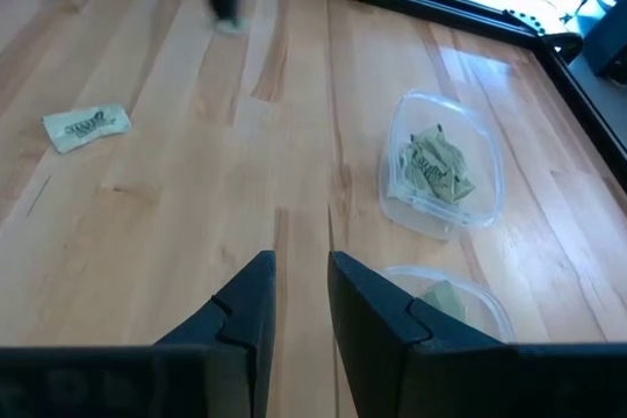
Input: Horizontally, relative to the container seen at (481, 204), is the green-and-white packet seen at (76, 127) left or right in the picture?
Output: left
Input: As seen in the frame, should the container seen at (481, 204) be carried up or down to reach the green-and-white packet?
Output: up
